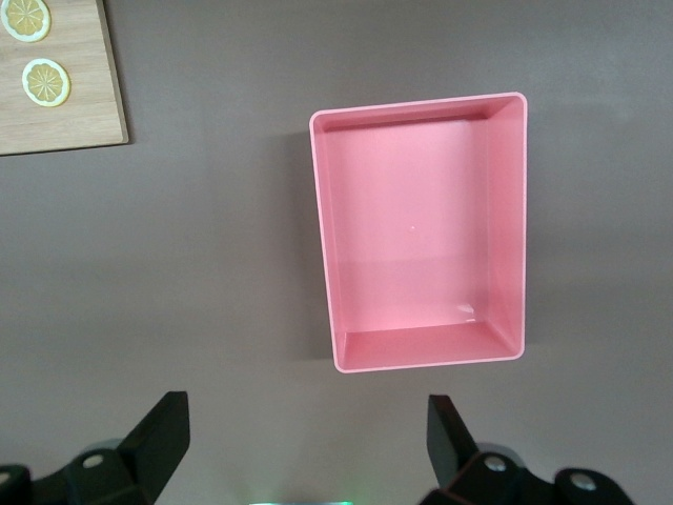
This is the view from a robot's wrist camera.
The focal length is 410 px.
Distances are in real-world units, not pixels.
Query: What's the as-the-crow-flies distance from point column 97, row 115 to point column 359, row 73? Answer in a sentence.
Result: Point column 359, row 73 lies at a distance from point column 97, row 115 of about 0.355 m.
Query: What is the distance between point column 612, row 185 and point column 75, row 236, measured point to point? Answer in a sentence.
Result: Measured in 3D, the distance from point column 612, row 185 to point column 75, row 236 is 0.770 m.
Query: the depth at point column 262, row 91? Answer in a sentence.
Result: The distance between the camera and point column 262, row 91 comes out to 0.542 m.
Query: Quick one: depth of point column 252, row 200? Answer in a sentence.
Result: The estimated depth of point column 252, row 200 from the camera is 0.575 m.
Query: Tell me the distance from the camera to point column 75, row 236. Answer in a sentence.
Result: The camera is separated from point column 75, row 236 by 0.589 m.
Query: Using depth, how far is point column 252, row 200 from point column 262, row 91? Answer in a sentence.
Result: The vector from point column 252, row 200 to point column 262, row 91 has a length of 0.147 m.
